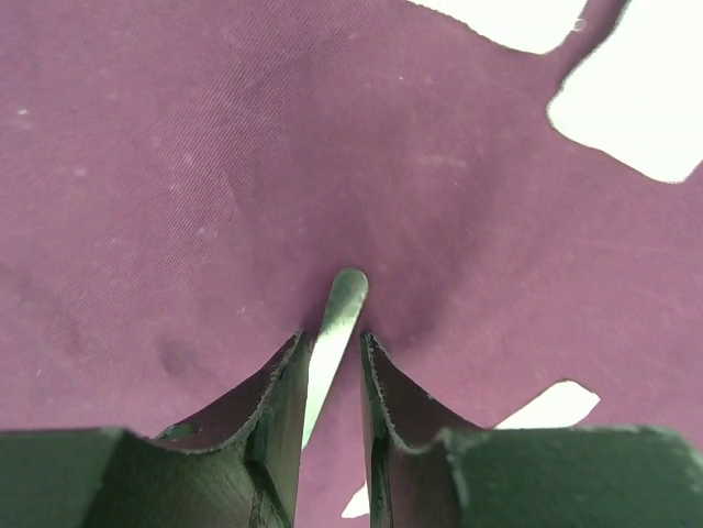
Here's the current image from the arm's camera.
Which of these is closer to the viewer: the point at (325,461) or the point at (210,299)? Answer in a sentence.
The closer one is the point at (210,299).
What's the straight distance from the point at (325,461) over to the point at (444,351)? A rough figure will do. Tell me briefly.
3 inches or so.
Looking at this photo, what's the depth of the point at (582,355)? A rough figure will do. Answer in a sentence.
That's 6 inches.
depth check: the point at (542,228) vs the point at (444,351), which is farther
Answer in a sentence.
The farther one is the point at (444,351).
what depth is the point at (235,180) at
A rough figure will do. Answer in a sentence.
I'd estimate 5 inches.
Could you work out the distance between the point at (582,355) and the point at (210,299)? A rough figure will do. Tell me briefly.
Estimated: 5 inches.
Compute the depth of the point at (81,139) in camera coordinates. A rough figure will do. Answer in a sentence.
The camera is 4 inches from the point at (81,139).
